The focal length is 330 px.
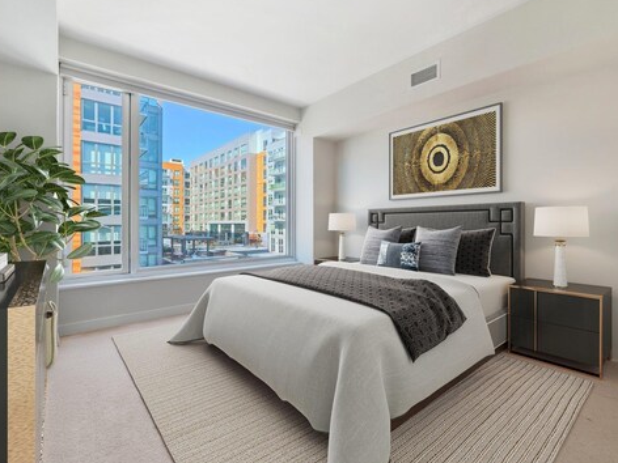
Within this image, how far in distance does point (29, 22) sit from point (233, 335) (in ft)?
7.87

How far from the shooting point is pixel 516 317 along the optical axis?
8.33 ft

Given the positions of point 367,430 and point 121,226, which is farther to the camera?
point 121,226

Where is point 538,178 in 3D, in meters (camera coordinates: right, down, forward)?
(2.05, -0.47, 2.86)

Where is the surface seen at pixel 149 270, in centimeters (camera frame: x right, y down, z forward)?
(-182, 45, 377)

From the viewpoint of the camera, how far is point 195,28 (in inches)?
115

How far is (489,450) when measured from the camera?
146 cm

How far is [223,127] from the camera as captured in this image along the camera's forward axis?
14.5ft

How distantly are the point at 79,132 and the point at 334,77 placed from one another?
279 centimetres

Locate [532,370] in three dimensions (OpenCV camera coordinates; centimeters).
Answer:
(160, 100, 227)

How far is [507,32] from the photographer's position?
266 centimetres

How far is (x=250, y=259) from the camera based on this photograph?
4651 mm

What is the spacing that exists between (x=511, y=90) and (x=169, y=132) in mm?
3673

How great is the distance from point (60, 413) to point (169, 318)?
5.99 feet

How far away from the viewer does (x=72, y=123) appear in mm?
3313

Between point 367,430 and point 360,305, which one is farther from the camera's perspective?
point 360,305

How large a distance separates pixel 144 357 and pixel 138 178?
6.56 feet

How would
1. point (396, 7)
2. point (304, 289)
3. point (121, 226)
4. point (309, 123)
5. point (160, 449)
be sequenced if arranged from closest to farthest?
point (160, 449), point (304, 289), point (396, 7), point (121, 226), point (309, 123)

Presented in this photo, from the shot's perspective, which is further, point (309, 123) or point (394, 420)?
point (309, 123)

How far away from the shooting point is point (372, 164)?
14.5ft

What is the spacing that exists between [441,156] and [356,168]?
4.38ft

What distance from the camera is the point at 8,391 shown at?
826 millimetres

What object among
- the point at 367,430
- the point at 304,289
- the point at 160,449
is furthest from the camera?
the point at 304,289
